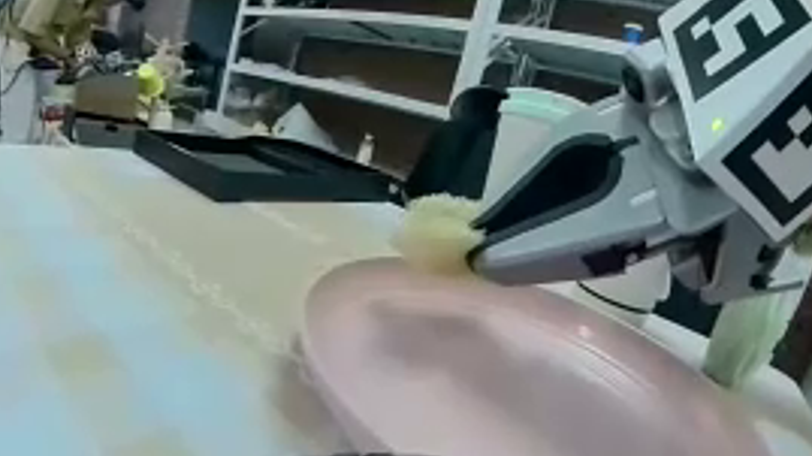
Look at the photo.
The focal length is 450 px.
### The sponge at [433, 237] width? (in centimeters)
Approximately 4.4 cm

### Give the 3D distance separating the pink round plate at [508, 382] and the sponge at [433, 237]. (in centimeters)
Approximately 9.6 cm

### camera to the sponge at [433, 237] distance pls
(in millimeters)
Approximately 243 mm

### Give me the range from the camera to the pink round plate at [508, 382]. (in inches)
Approximately 9.8 in

